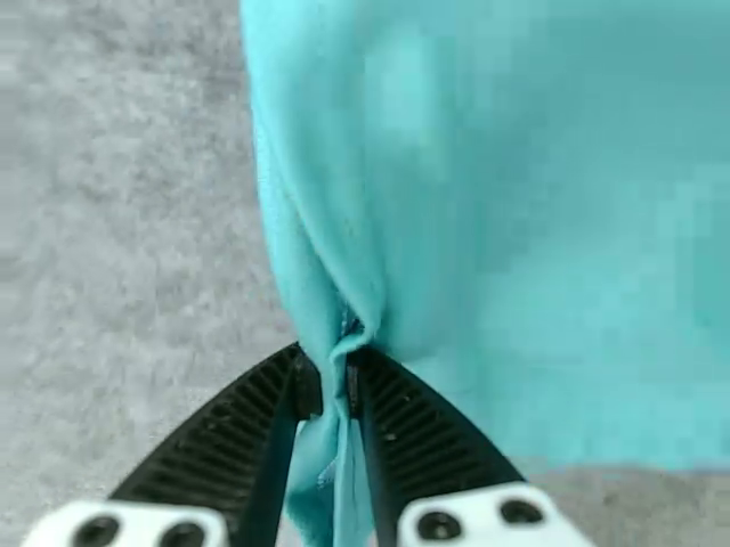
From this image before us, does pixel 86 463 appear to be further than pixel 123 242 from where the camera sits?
Yes

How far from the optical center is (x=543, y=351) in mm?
158

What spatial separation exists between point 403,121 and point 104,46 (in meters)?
0.07

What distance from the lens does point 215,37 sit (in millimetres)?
109

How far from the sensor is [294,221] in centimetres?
12.3

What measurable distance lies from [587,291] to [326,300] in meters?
0.07

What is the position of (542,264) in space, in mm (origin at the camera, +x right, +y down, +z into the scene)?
(51, -1, 141)

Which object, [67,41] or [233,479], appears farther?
[67,41]

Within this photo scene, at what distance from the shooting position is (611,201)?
0.13 metres

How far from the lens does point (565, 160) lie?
124mm

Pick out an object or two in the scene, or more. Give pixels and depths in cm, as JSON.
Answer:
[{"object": "teal shirt", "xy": [512, 228], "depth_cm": 13.5}]

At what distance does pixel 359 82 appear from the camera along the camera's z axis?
11.3 cm

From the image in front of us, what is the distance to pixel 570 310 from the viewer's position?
0.489 ft

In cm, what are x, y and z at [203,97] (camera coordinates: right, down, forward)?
(-3.3, -3.8, 11.6)

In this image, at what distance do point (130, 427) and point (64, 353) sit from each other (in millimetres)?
37

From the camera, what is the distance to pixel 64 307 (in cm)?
14.8

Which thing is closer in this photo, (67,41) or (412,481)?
(412,481)

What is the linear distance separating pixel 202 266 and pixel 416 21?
0.08 metres
